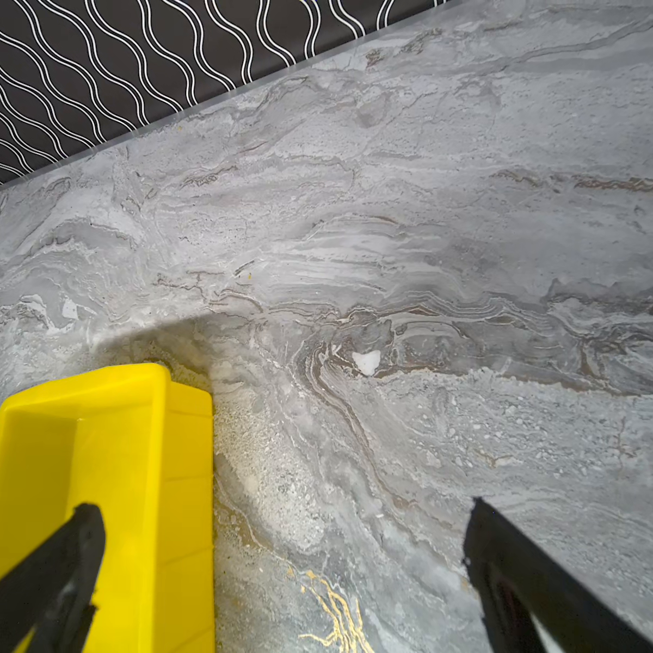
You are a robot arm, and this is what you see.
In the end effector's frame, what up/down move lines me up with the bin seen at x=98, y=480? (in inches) 7.6 in down
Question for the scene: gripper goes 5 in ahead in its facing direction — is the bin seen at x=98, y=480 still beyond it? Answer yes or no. yes
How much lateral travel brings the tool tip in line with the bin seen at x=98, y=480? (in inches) 6.8 in to the left
